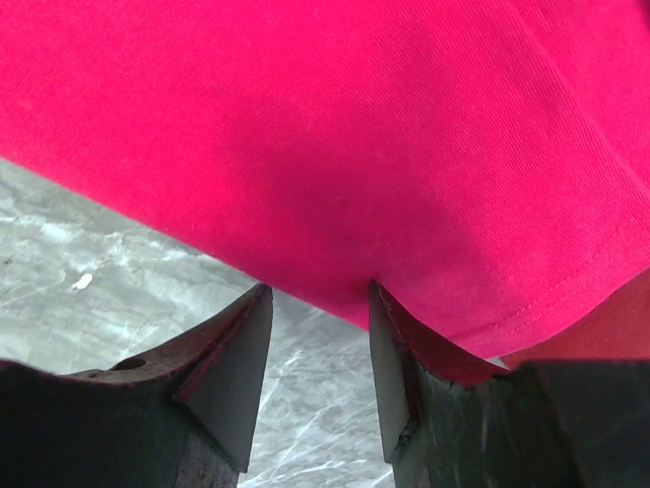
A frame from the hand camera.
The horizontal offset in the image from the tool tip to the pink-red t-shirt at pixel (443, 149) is 1.5 in right.
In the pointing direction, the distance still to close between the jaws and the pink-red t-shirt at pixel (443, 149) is 0.6 in.
